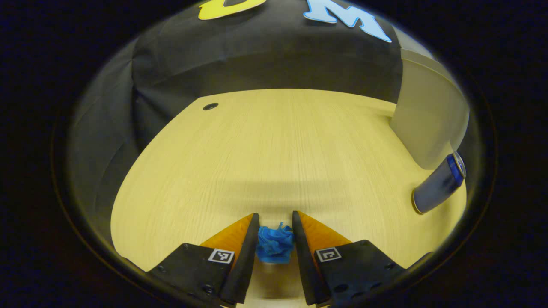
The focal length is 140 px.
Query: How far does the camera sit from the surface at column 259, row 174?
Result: About 20 centimetres
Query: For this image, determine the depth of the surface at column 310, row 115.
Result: About 31 centimetres
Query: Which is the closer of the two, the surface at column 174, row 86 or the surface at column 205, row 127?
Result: The surface at column 205, row 127
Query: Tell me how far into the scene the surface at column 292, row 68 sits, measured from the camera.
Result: About 41 centimetres
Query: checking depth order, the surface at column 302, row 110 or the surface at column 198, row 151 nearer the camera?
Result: The surface at column 198, row 151
